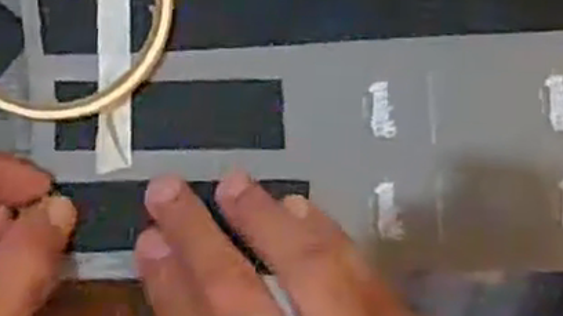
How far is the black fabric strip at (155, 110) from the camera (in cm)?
34.5
